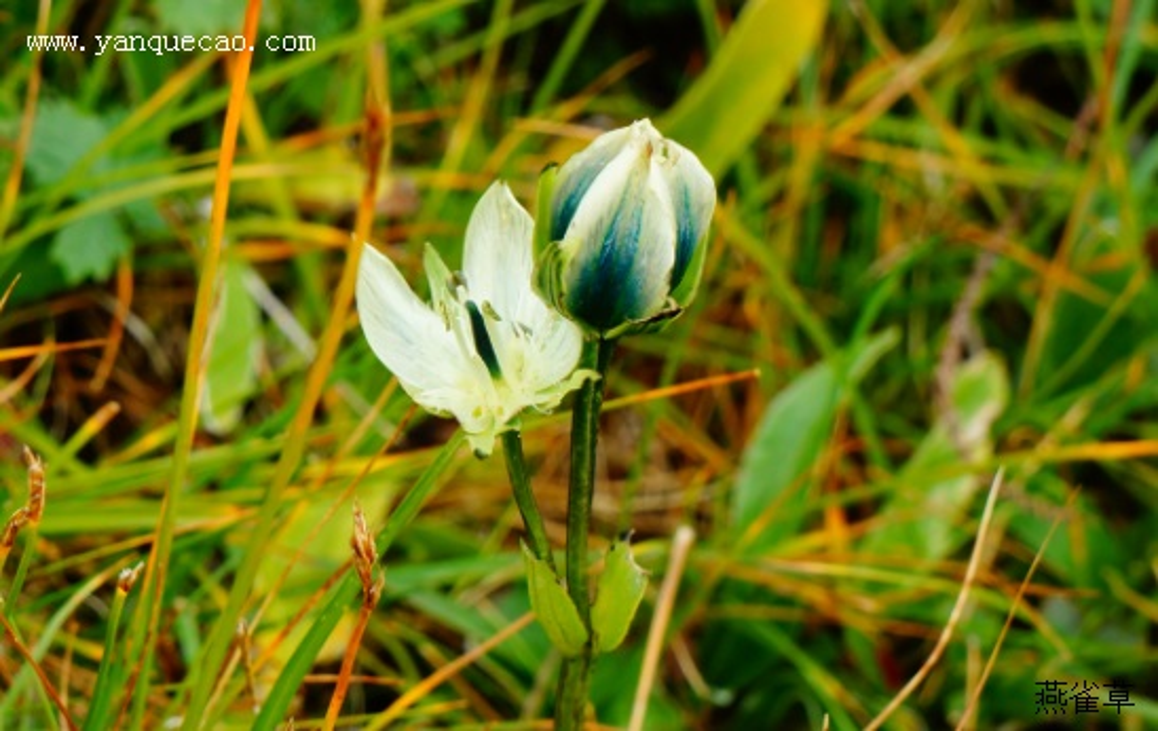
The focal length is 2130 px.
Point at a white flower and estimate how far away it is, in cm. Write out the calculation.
Location: (474, 328)
Edge pixels: (427, 246), (516, 427)
Size in the image = sqrt((516 - 427)^2 + (427 - 246)^2) = 202 px
True size: about 1.7 cm
Depth = focal length * true size / size in the image = 2130 * 1.7 / 202 = 17.9 cm
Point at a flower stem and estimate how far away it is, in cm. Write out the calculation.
Location: (527, 497)
Edge pixels: (506, 432), (552, 569)
Size in the image = sqrt((552 - 506)^2 + (569 - 432)^2) = 145 px
True size: about 1.2 cm
Depth = focal length * true size / size in the image = 2130 * 1.2 / 145 = 17.6 cm
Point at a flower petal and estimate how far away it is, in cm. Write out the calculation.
Location: (622, 241)
Edge pixels: (603, 328), (645, 136)
Size in the image = sqrt((645 - 603)^2 + (328 - 136)^2) = 197 px
True size: about 1.5 cm
Depth = focal length * true size / size in the image = 2130 * 1.5 / 197 = 16.2 cm
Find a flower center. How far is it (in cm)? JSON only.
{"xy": [482, 341], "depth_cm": 17.7}
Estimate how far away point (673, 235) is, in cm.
16.6
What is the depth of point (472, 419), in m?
0.17
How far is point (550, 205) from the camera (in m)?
0.17
